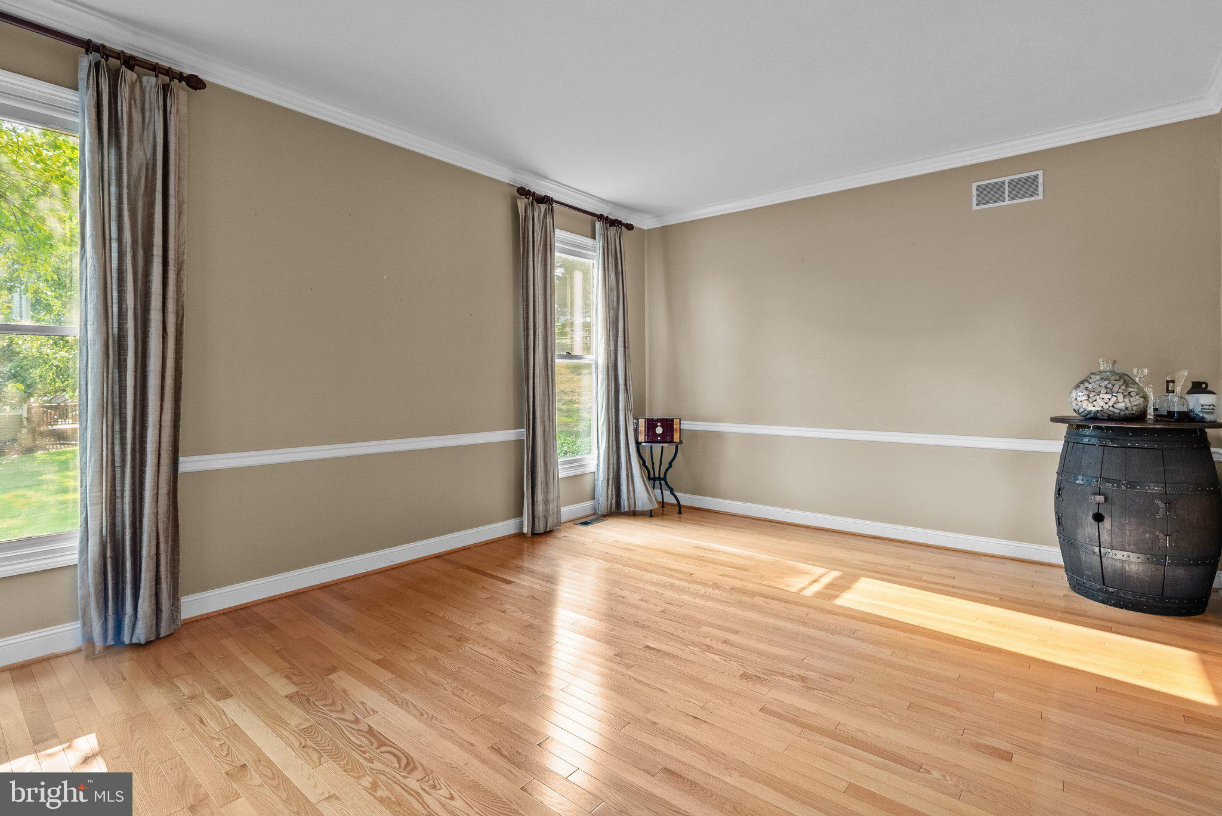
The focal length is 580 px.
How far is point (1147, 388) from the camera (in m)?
3.227
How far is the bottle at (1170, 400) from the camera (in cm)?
309.0
